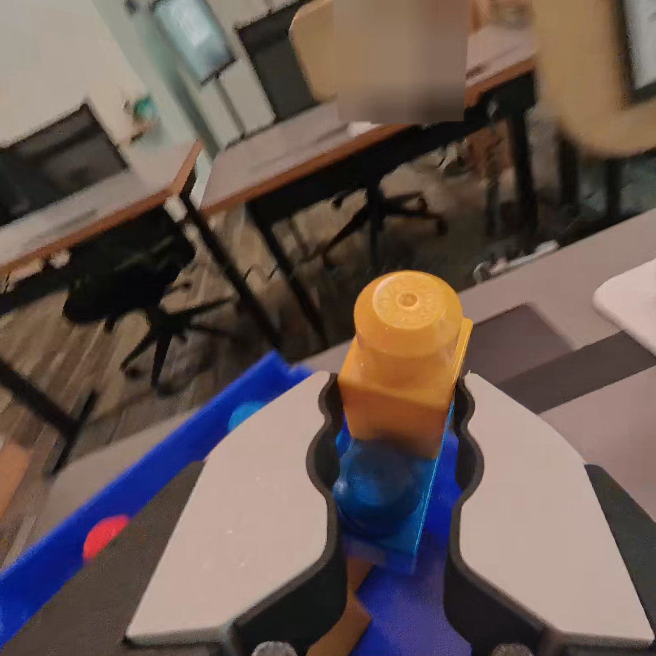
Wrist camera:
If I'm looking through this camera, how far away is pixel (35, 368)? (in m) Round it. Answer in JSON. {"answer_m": 3.16}
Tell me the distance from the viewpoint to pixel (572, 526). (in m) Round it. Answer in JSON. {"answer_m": 0.07}
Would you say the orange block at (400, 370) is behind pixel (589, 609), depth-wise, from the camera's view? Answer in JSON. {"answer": true}
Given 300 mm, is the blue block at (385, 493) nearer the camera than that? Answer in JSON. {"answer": true}
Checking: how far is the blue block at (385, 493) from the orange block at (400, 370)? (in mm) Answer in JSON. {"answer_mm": 44}
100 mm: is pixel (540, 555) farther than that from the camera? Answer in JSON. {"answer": false}
